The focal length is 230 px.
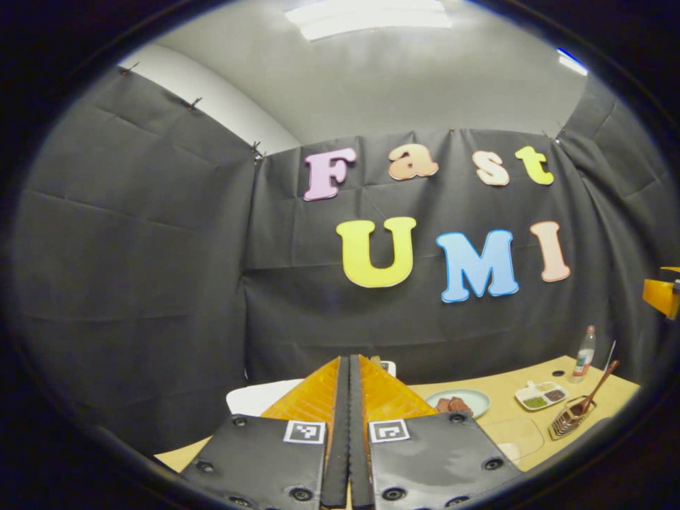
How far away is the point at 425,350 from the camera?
78.6cm

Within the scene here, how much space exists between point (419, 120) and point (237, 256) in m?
2.644

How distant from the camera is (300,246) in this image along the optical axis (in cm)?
106.8

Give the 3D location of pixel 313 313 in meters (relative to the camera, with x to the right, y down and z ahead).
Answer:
(-0.118, 0.291, 0.958)

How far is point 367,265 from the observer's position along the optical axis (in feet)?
3.063

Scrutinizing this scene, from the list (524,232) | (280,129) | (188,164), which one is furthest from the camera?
(280,129)

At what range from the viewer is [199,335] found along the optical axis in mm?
795

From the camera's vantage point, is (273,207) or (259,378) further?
(273,207)

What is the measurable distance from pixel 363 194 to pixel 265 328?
872mm

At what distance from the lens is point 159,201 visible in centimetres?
69.2

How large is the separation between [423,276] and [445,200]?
0.406 meters

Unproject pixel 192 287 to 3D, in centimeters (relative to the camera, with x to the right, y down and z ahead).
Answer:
(-64.6, 15.9, 82.7)

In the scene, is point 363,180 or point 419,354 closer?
point 419,354

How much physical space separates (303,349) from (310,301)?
25.6 cm

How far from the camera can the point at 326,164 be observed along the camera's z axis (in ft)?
3.861

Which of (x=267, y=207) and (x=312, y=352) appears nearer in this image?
(x=312, y=352)

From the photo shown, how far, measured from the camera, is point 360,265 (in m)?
0.943

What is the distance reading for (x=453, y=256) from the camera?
33.35 inches

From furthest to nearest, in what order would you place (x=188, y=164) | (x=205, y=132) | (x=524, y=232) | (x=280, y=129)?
(x=280, y=129)
(x=205, y=132)
(x=188, y=164)
(x=524, y=232)

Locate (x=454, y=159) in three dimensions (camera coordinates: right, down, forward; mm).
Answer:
(579, -556, 953)

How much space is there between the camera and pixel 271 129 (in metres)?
2.389

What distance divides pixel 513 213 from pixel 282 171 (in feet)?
4.217

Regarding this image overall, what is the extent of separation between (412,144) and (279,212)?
834 millimetres
